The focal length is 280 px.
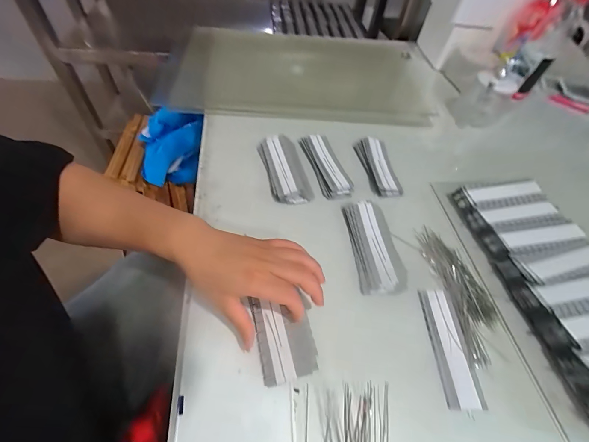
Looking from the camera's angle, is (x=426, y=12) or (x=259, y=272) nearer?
(x=259, y=272)

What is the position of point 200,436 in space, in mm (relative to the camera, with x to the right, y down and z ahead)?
(-85, 194, 254)

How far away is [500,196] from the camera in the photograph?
433 mm

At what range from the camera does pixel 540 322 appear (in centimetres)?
33.2

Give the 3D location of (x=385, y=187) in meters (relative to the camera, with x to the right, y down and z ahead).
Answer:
(0.142, -0.051, 0.439)

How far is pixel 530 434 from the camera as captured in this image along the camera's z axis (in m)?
0.288

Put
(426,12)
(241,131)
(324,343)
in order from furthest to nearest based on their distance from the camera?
1. (426,12)
2. (241,131)
3. (324,343)

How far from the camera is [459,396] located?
29.2cm

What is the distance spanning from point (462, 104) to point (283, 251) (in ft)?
1.950

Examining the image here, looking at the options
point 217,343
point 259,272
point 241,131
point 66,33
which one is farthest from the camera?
point 66,33

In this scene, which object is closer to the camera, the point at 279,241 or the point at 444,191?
the point at 279,241

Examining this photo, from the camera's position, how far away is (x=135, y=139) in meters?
0.896

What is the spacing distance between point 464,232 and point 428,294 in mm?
133

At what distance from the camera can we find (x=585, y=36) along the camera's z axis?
67.8cm

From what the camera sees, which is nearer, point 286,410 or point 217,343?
point 286,410

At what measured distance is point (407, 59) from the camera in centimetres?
75.5

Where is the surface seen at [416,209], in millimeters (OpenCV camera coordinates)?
(185, -18, 431)

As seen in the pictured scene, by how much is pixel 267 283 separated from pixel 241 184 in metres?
0.212

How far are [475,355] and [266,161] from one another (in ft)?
1.248

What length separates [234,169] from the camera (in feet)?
1.501

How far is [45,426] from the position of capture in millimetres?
292

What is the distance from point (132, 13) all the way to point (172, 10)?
0.215m

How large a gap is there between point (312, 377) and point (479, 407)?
17.0 cm
